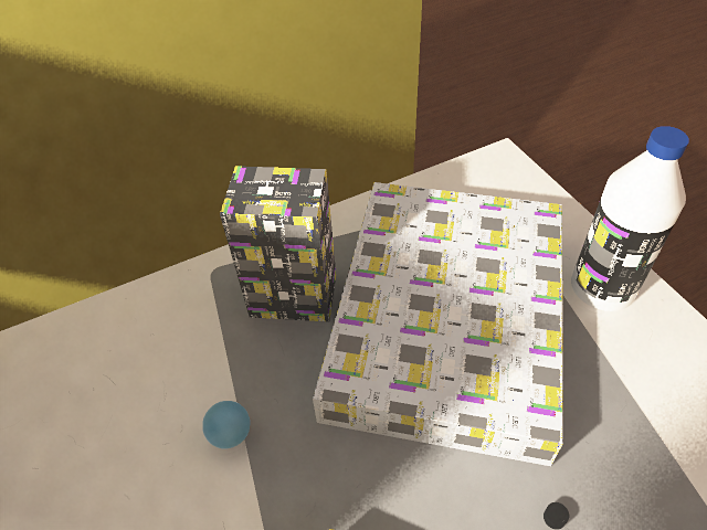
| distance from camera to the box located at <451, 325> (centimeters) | 58.9 |
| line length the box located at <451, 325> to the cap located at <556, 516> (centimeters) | 18.6 |
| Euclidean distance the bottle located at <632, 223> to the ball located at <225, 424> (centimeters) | 40.7 |
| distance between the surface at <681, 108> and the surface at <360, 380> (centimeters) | 178.6 |
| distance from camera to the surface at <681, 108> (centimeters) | 190.5 |
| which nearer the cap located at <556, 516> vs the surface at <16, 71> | cap located at <556, 516> |
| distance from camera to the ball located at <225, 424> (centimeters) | 54.1 |
